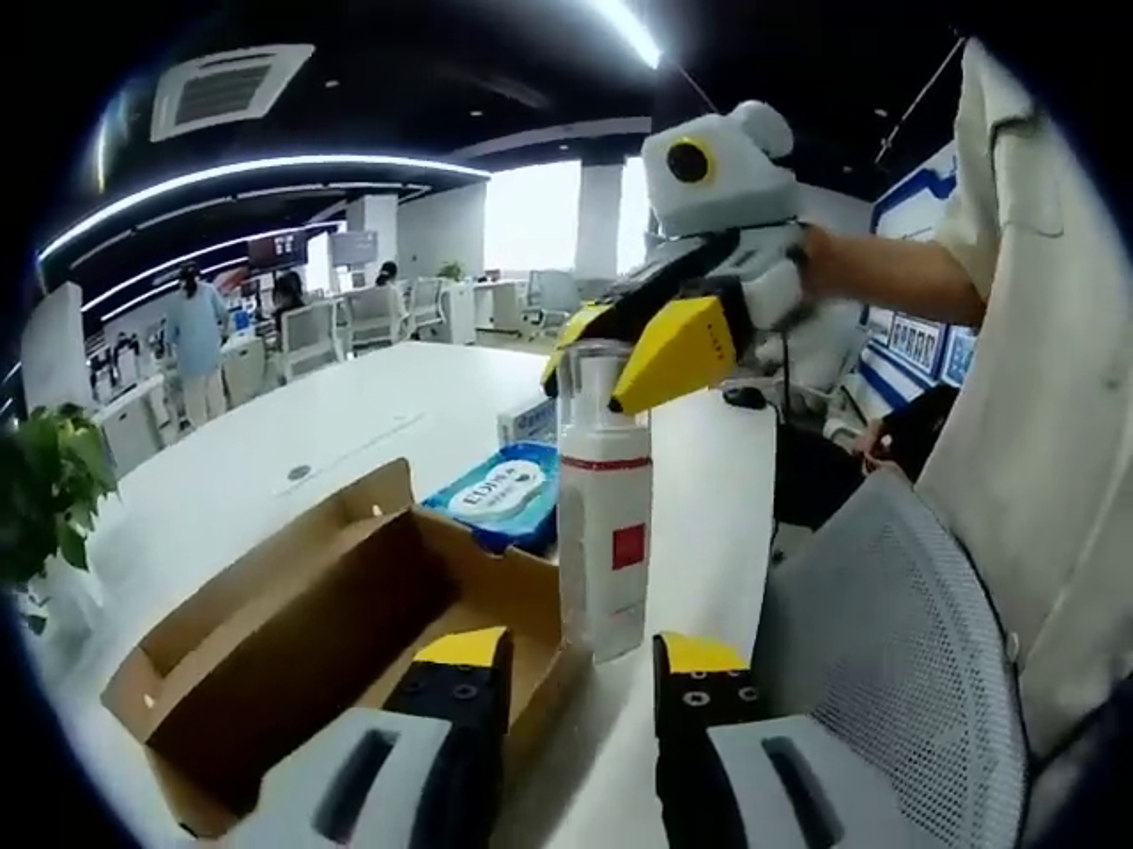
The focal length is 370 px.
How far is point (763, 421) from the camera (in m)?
0.656
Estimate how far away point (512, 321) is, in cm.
435.2
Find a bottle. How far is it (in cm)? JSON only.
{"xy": [604, 513], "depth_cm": 11.9}
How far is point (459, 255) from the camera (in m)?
4.613
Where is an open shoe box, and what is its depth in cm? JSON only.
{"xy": [301, 655], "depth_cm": 16.5}
